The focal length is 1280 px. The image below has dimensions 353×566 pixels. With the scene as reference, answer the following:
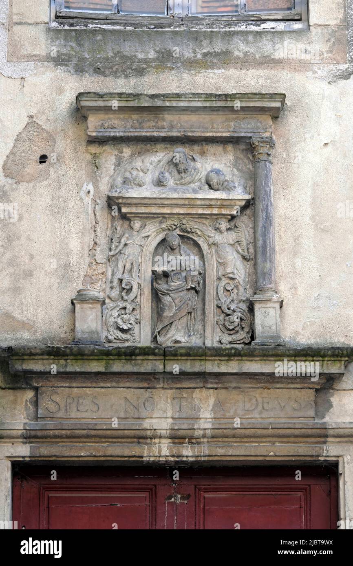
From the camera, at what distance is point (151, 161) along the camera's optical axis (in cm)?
972

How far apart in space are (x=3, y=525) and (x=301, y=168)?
345 cm

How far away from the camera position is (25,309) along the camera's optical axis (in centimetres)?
946

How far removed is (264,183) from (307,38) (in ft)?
4.05

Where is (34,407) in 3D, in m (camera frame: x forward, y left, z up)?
(9.27, 1.03, -0.90)

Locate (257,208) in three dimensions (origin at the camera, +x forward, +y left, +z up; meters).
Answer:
(9.57, -0.61, 0.56)

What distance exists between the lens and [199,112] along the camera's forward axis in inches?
380

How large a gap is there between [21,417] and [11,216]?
152 centimetres

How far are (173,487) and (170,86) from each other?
303 centimetres

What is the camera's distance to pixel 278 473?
30.8 ft

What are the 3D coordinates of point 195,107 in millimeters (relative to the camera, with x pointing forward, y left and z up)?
(9594, -139, 1315)

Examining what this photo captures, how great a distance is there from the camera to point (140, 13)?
10070 mm

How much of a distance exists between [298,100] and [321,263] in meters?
1.29

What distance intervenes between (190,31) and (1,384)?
10.1 feet

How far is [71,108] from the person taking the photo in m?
9.75

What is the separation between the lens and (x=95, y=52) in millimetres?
9812

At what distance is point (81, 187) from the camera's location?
9.66m

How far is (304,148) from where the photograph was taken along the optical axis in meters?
9.76
